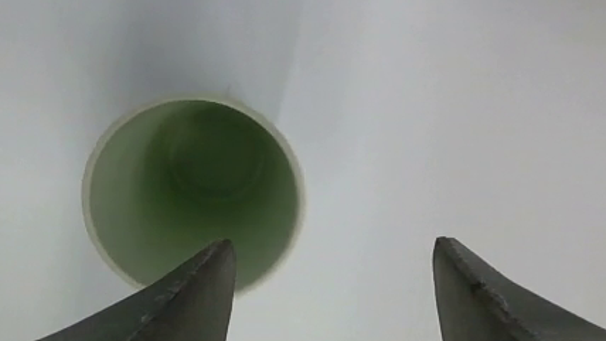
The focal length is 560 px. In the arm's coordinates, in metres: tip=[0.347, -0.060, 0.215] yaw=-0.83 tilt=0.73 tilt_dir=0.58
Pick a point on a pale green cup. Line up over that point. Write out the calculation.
Pale green cup: at (194, 190)
Where the gripper would land: (307, 198)
Offset right in the picture ≈ -0.059 m
Offset up in the picture ≈ -0.016 m
Picture right, in the arm's axes = (cos(yaw), sin(yaw)) = (cos(-0.83), sin(-0.83)) = (0.675, -0.738)
Picture up, in the arm's axes = (-sin(yaw), cos(yaw)) = (0.738, 0.675)
Move = offset right × picture right + offset up × picture up = -0.059 × (0.675, -0.738) + (-0.016) × (0.738, 0.675) = (-0.052, 0.033) m
Goal = tip + move = (0.347, -0.060) + (-0.052, 0.033) = (0.295, -0.027) m
Length of the move = √((-0.052)² + 0.033²) = 0.062 m
Lined up to begin with (within 0.02 m)? 0.062 ≥ 0.02, so no
